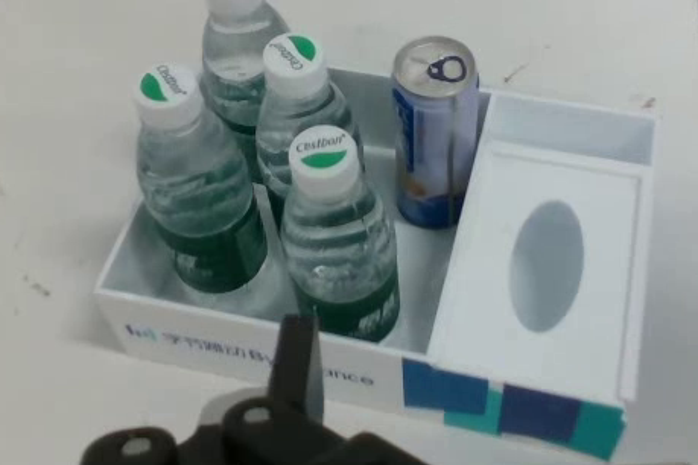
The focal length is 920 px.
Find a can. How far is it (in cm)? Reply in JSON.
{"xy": [434, 128], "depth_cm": 53.0}
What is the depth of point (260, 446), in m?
0.127
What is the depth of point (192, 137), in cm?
46.5
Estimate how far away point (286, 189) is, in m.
0.509
